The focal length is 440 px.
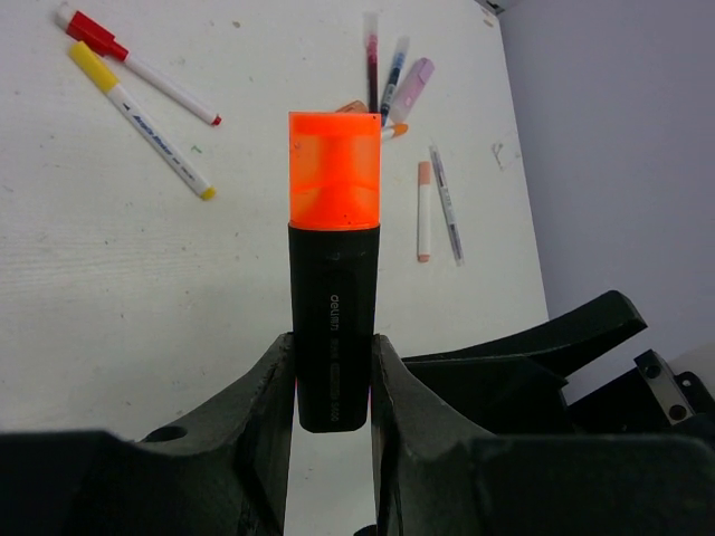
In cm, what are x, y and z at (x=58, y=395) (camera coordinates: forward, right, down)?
(24.4, -17.3, 7.1)

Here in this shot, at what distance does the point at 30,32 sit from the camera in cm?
25.9

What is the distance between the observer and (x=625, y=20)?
2.216 ft

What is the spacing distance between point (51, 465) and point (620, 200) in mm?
797

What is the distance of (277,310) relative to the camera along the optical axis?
0.354 metres

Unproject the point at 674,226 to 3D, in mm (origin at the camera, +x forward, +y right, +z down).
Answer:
(643, 462, -67)

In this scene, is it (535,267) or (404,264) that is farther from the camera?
(535,267)

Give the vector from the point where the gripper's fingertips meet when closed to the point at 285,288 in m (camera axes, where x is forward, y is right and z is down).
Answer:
(0.214, -0.057, -0.010)

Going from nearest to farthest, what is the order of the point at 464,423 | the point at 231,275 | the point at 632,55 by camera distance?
the point at 464,423 → the point at 231,275 → the point at 632,55

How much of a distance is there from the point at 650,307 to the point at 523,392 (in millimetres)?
610

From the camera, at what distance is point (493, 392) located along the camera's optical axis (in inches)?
7.12

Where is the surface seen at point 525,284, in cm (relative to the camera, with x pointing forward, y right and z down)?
(68.0, 25.2, 2.0)

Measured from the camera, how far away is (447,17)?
625 millimetres

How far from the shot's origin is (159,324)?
11.33 inches

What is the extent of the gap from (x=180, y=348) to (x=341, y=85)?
0.997ft

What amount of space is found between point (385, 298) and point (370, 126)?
1.113 feet

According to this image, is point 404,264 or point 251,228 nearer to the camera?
point 251,228

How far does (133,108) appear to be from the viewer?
0.286 metres

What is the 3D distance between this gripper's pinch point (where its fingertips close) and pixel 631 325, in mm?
126

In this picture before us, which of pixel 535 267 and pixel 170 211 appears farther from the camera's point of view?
pixel 535 267

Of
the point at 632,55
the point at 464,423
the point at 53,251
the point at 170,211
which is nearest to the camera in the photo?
the point at 464,423

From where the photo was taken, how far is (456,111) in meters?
0.605

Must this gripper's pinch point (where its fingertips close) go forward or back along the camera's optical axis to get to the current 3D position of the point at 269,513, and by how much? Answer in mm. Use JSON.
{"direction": "back", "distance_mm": 64}

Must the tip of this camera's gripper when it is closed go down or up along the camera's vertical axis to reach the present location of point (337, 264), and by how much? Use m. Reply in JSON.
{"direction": "up", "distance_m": 0.026}

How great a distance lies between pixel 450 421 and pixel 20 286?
0.261m

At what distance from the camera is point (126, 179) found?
286 millimetres

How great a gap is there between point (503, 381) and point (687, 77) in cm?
68.6
